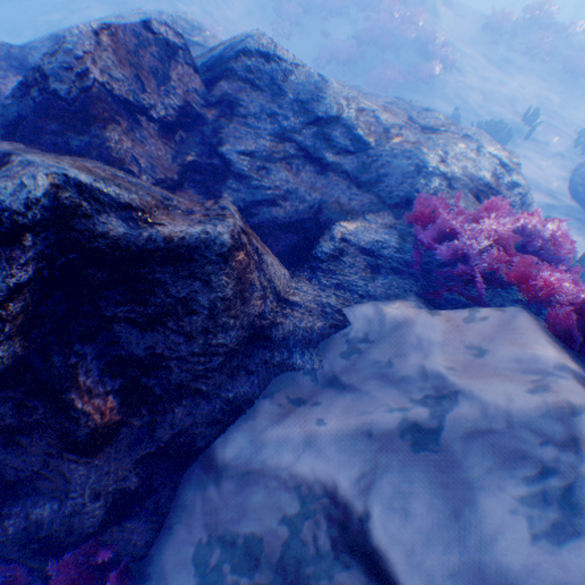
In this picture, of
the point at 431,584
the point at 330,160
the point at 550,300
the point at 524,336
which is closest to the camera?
the point at 431,584

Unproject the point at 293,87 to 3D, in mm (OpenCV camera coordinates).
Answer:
(20, -2770, 5619)

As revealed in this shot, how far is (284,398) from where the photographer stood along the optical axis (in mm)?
3941

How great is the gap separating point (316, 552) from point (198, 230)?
255 centimetres

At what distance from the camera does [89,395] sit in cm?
323

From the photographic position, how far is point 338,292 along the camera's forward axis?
172 inches

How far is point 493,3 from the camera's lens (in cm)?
4420

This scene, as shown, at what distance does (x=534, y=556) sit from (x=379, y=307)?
2.26 meters

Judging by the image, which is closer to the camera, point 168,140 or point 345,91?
point 168,140

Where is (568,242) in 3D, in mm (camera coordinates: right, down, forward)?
(3505, -645, 5339)

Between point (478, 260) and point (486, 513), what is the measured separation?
2.57 metres

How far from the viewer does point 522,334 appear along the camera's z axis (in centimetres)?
346

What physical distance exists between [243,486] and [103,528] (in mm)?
1254

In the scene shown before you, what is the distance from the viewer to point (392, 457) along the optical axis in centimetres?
313

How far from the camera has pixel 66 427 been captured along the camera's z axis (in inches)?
126

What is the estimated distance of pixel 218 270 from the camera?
3.47 metres

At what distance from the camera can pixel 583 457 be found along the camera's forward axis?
2.60m

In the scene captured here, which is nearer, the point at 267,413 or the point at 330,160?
the point at 267,413

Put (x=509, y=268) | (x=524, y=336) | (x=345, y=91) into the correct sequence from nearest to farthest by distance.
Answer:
(x=524, y=336) < (x=509, y=268) < (x=345, y=91)

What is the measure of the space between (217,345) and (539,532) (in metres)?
2.59

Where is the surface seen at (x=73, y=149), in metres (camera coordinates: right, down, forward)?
(-2.22, -1.45, 4.23)

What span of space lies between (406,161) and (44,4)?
23.7 meters

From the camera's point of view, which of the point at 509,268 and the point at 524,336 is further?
the point at 509,268
